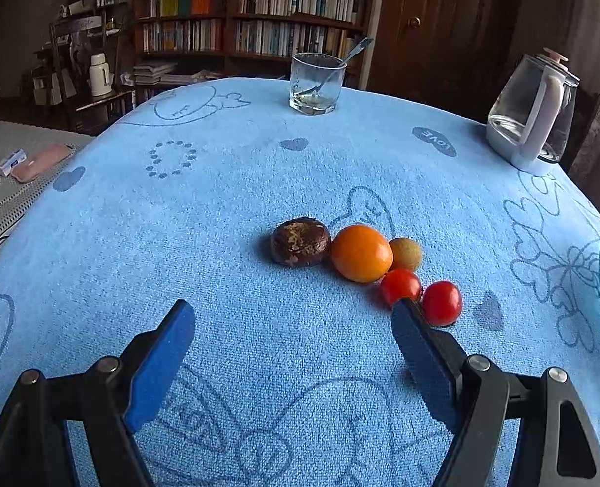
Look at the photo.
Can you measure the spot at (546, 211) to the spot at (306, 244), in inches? My estimate is 13 in.
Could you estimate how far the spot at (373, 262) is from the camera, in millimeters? I'd estimate 184 mm.
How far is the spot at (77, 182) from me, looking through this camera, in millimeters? Depth: 215 mm.
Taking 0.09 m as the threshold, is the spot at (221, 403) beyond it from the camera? Yep
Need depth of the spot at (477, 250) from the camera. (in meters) The camera is 0.24 m from the spot at (477, 250).
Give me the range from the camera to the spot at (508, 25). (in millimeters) Estimated at 1073 mm.
